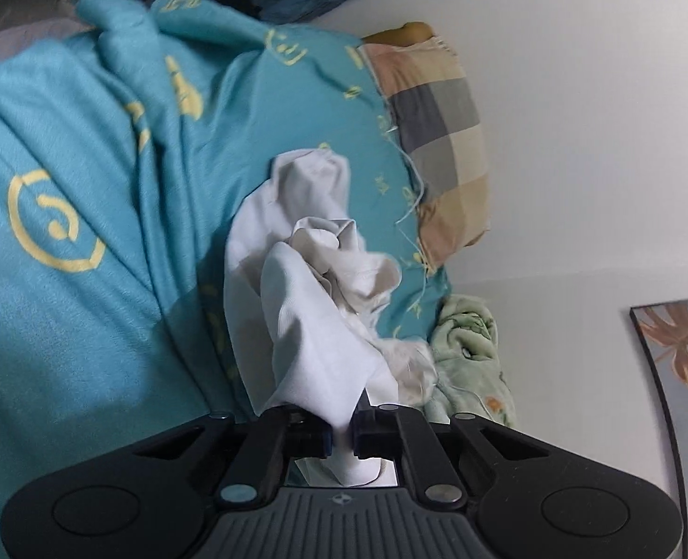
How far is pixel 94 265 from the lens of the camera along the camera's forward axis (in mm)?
166

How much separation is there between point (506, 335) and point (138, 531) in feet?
4.503

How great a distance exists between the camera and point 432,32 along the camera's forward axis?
922mm

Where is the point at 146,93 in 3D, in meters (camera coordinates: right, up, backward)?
(-0.133, 0.131, -0.187)

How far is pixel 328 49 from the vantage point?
0.556 meters

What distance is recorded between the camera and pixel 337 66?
21.97 inches

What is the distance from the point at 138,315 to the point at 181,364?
4.4 cm

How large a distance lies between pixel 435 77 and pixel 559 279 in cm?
101.4

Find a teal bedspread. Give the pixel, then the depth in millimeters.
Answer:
(80,309), 156 millimeters

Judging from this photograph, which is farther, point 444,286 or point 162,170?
point 444,286

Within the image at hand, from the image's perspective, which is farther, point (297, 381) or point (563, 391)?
point (563, 391)

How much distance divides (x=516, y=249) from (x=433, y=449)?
1.501m

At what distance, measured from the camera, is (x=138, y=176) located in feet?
0.644

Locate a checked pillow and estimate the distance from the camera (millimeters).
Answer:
(442,131), 943 millimeters

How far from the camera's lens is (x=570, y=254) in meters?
1.308

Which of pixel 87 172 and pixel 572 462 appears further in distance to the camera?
pixel 87 172

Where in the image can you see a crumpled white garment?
(310, 309)

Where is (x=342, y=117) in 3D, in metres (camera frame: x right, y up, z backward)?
(-0.003, 0.281, -0.561)

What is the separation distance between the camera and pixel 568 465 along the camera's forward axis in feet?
0.192

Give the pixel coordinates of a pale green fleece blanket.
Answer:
[471, 352]

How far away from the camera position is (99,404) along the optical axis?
0.155 m
